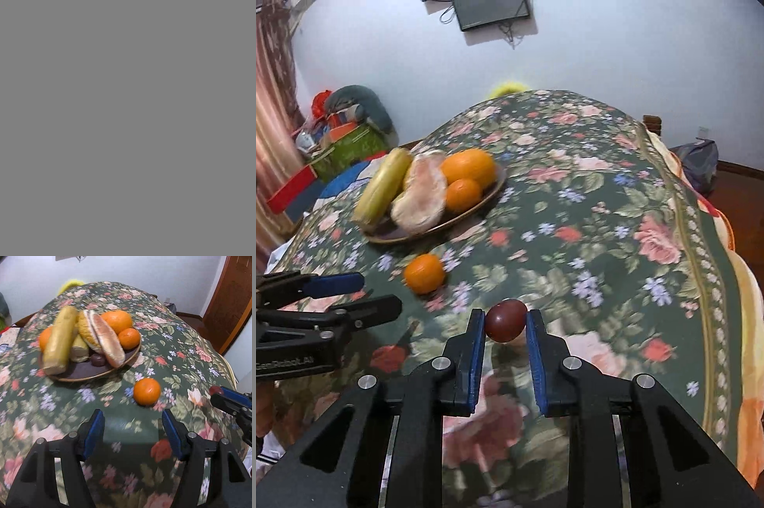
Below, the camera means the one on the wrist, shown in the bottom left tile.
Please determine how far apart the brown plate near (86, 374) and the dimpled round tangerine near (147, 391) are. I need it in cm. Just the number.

8.4

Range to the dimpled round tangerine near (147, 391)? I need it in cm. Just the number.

13.4

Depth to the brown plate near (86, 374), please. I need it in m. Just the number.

0.153

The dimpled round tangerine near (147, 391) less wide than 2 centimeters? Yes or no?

No

